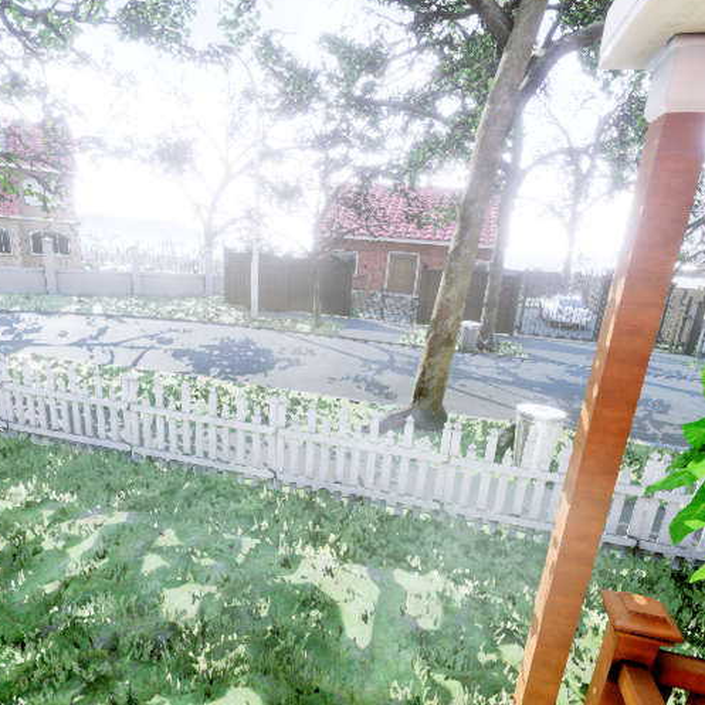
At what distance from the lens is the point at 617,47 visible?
181 cm

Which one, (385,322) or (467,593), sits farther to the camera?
(385,322)

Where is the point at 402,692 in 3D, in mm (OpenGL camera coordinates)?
(332, -2273, -2862)

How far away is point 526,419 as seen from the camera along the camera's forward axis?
634 cm

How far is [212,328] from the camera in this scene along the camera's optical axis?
16517 mm

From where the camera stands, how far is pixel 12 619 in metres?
3.15

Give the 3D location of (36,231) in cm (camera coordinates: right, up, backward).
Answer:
(-1998, 750, -2888)

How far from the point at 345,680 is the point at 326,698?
0.19m

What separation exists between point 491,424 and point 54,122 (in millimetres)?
8513

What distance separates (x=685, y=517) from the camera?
8.24 ft

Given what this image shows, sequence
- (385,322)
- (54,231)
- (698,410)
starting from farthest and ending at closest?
1. (54,231)
2. (385,322)
3. (698,410)

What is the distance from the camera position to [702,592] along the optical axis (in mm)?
4181

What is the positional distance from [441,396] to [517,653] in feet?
16.3

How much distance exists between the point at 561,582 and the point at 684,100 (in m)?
2.08

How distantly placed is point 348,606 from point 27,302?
1985 cm

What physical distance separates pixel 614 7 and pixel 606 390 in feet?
4.85

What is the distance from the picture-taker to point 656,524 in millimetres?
5458

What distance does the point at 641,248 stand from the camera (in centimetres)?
185

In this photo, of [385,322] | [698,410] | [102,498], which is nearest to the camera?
[102,498]

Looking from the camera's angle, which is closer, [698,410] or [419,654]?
[419,654]

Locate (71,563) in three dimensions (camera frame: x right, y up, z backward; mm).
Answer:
(-2411, -1821, -3709)

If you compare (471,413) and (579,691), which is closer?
(579,691)

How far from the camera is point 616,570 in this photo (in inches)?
165
